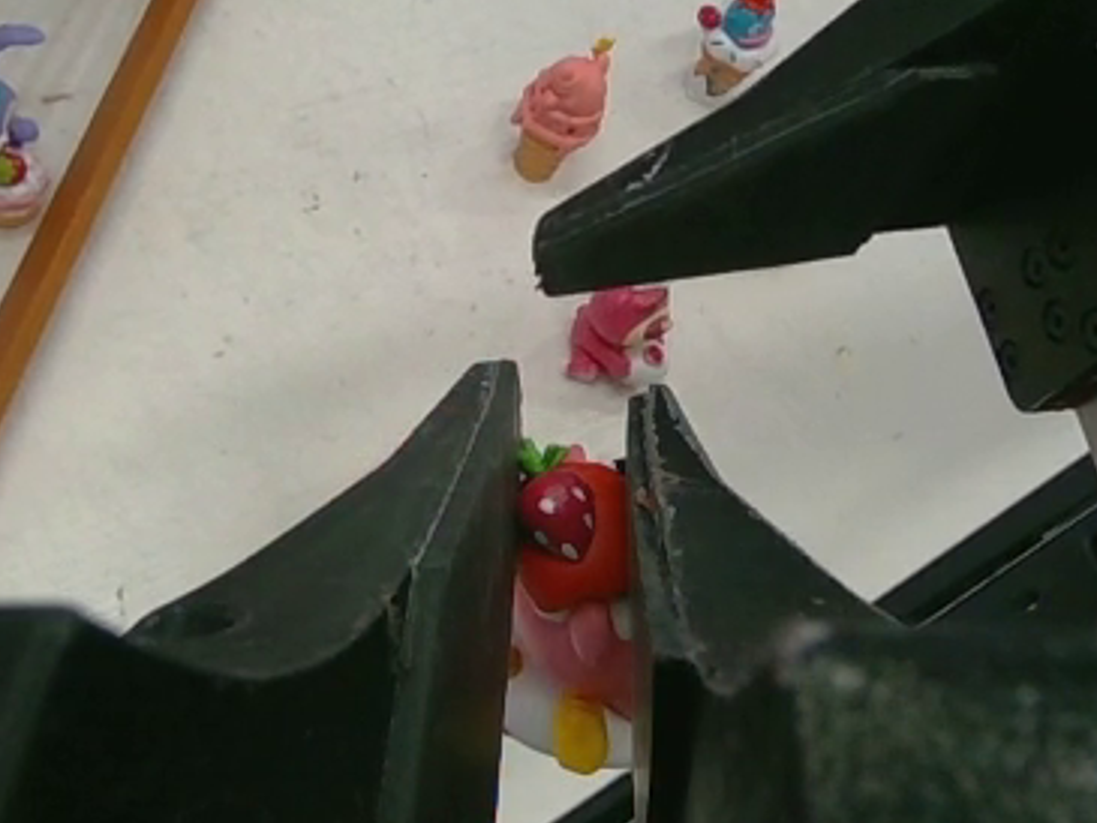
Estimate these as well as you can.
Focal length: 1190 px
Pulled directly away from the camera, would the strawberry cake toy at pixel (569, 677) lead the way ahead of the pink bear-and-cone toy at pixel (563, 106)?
no

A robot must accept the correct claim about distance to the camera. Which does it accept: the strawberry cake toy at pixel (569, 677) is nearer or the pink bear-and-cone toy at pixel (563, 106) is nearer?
the strawberry cake toy is nearer

